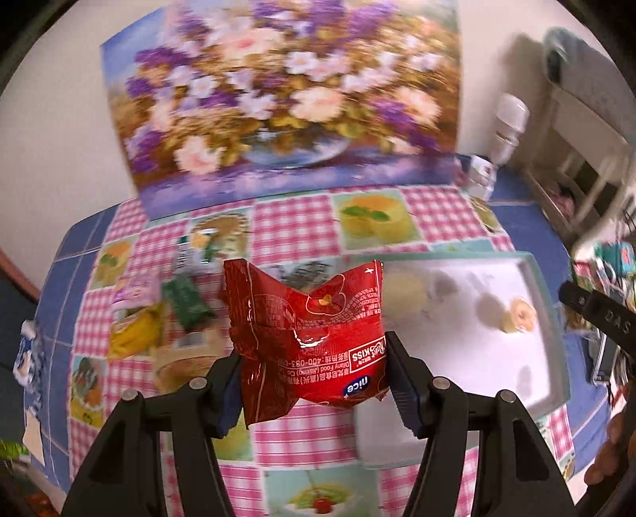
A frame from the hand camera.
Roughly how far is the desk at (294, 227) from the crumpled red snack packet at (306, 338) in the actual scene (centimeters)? My estimate is 29.1 cm.
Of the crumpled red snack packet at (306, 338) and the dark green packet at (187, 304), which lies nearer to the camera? Going with the crumpled red snack packet.
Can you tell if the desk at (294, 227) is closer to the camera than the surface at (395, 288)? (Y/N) N.
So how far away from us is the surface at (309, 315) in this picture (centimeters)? Estimated at 9.4 cm.
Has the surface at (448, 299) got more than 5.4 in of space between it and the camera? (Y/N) Y.
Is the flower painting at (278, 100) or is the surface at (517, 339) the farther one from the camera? The flower painting at (278, 100) lies farther out.
